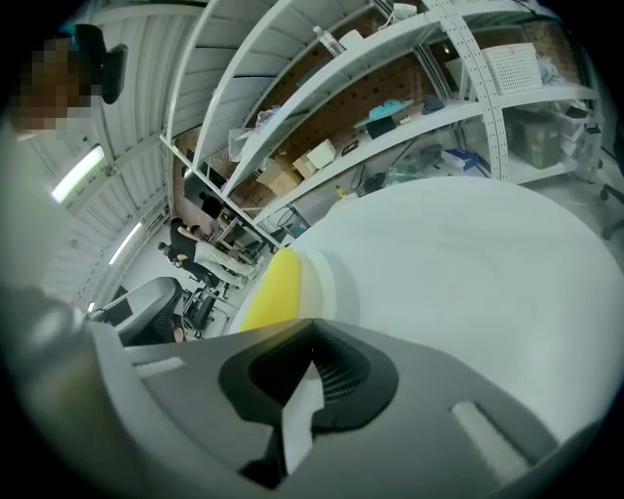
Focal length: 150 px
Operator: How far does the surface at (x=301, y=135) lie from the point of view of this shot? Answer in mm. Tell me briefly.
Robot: Estimated at 1149 millimeters.
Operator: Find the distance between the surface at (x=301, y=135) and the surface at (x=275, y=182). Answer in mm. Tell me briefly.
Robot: Just about 581 millimeters.
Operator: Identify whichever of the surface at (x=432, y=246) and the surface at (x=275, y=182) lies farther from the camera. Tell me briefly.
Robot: The surface at (x=275, y=182), by depth.
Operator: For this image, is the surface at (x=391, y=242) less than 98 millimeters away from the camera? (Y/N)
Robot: N
